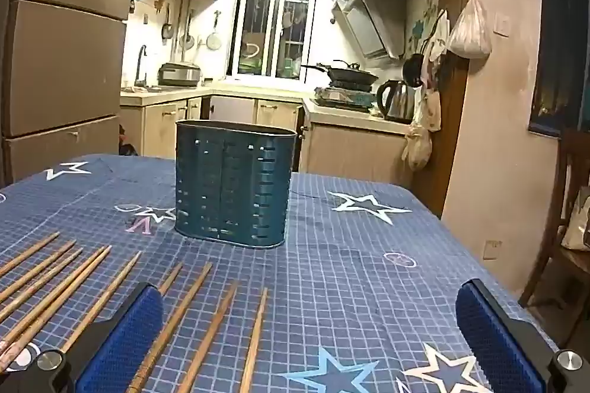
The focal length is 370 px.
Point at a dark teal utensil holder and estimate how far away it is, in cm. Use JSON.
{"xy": [234, 170], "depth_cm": 42.5}
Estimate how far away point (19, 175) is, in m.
0.73
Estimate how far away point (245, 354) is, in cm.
25.8
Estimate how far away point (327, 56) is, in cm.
344.7
